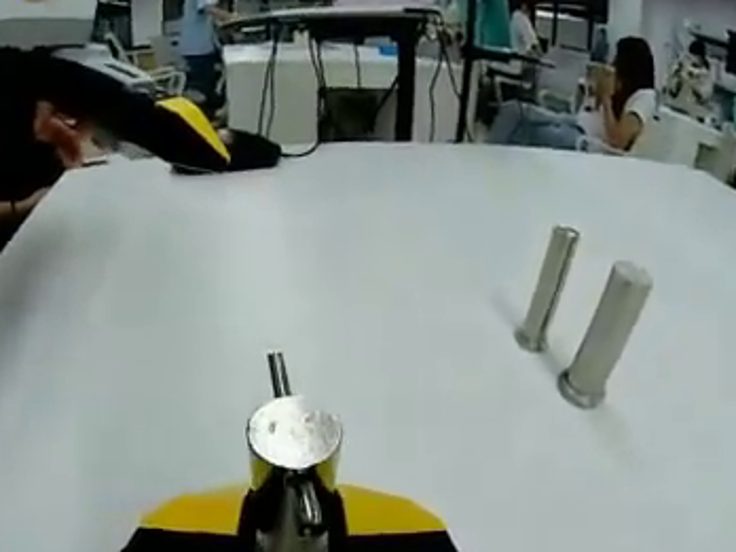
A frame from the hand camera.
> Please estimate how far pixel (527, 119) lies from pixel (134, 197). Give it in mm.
1866 millimeters.
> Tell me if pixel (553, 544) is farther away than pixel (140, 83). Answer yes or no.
No.
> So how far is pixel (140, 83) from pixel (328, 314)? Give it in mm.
150 millimeters.
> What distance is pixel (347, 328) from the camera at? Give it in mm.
218 millimeters.
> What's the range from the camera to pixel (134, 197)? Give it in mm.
341 millimeters.
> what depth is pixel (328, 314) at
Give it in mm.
227 millimeters.
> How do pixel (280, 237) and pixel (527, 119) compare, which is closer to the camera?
Pixel (280, 237).
